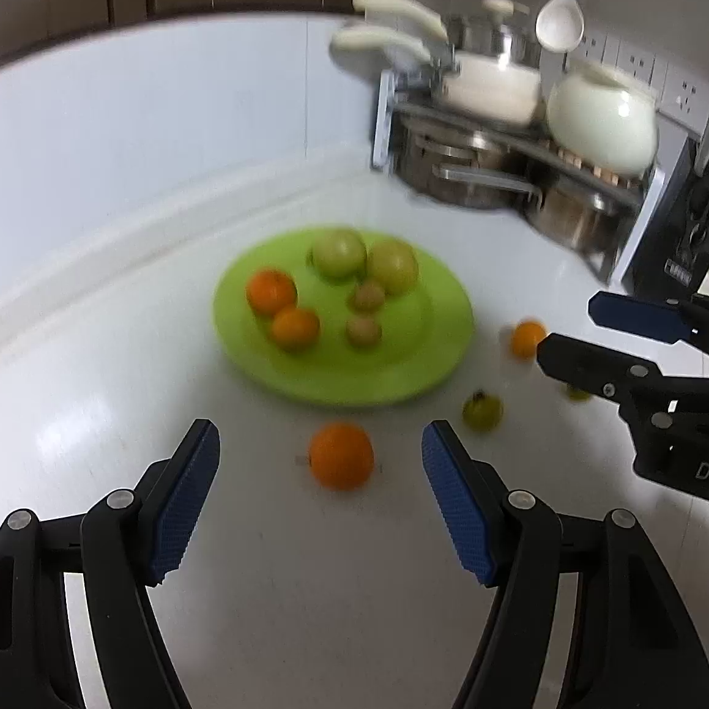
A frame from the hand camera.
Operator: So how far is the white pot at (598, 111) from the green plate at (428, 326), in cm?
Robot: 32.6 cm
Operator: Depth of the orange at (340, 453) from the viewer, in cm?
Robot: 20.2 cm
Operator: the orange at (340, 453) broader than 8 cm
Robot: nope
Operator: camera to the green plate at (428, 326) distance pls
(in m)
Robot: 0.311 m
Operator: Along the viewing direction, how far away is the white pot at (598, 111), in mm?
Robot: 280 mm
